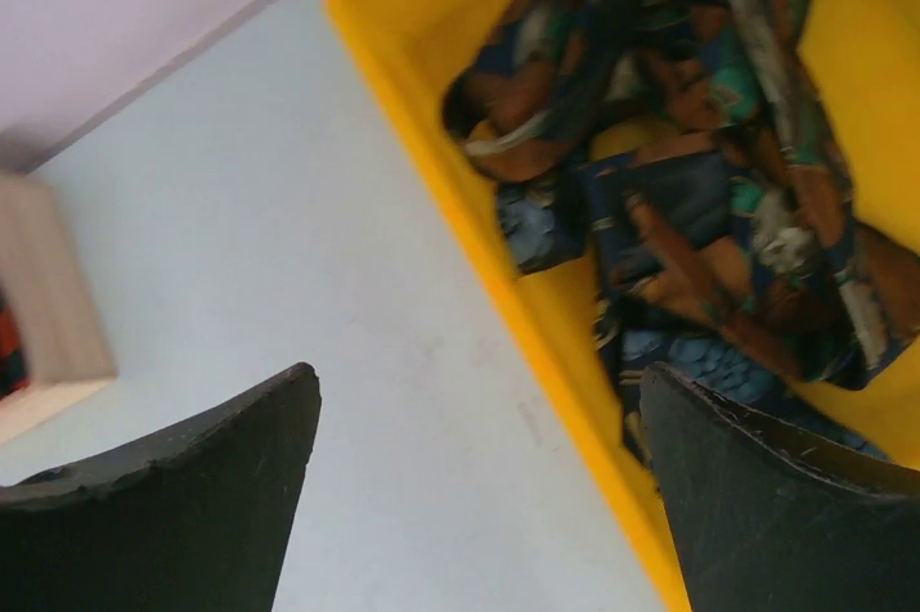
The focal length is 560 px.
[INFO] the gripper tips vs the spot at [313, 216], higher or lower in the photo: lower
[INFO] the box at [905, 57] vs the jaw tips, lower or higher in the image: higher
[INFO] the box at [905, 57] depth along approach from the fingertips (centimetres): 18.2
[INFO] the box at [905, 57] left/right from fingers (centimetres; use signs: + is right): 20.7
